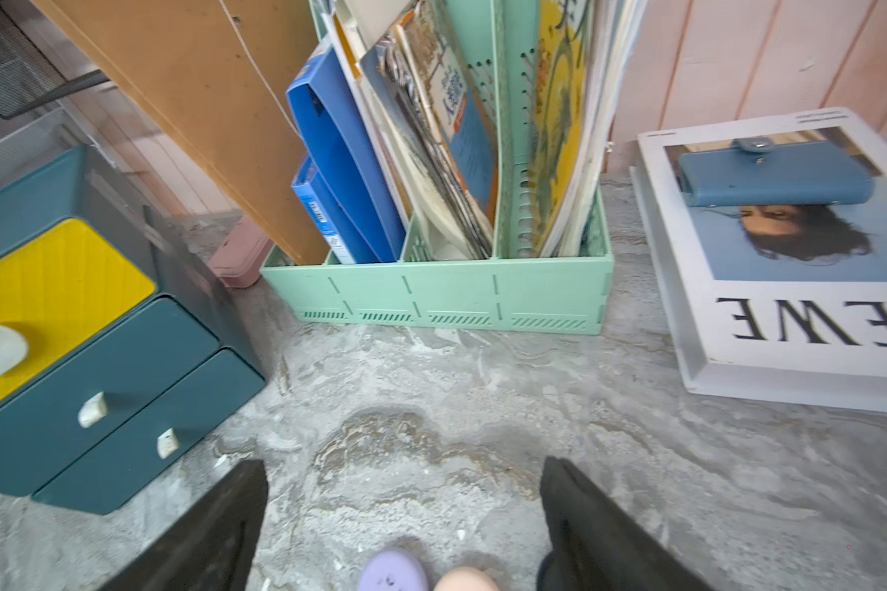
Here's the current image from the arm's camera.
How far would the fingers have to move in a straight line to touch the perforated mint plastic file rack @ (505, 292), in metres?
0.216m
I need the distance from the fingertips to the matt card-covered book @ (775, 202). [metres]
0.367m
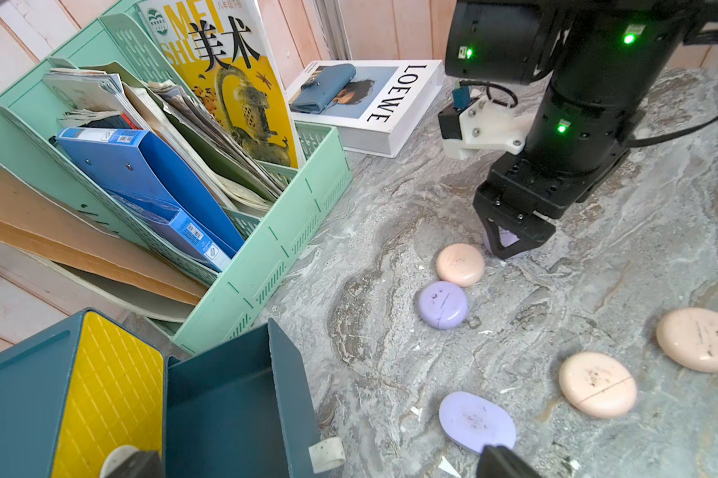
How far would the fingers have to move in a straight line to touch the perforated mint plastic file rack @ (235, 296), in metres?
0.319m
